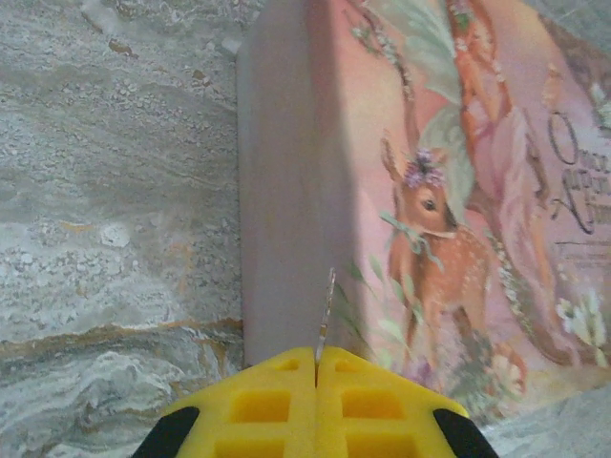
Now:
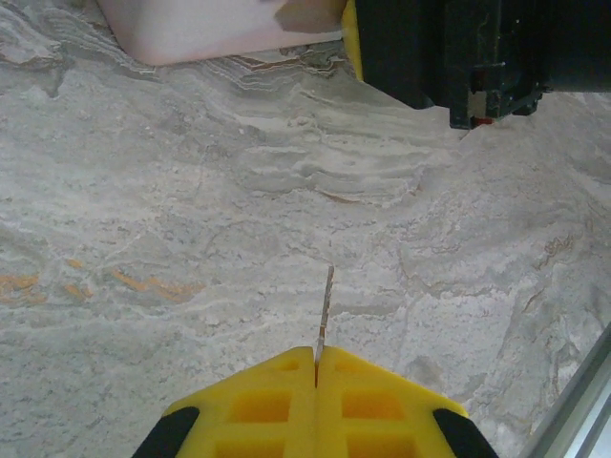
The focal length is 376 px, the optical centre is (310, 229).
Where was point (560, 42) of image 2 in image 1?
moved
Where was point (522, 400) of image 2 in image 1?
out of view
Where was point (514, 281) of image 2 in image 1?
out of view
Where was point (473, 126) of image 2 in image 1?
moved
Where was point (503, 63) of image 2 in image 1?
moved
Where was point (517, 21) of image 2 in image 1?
moved
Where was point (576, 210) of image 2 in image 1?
out of view
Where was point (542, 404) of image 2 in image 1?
out of view
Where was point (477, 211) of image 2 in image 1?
out of view
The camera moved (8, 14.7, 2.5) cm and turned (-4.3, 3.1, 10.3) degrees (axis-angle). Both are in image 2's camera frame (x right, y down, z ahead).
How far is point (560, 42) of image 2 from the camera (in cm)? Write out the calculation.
Match in image 1: it moved, so can't triangulate
Depth by eye: about 11.7 cm
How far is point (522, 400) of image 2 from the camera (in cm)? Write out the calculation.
Match in image 1: out of view, so can't triangulate
Depth by eye: about 23.5 cm
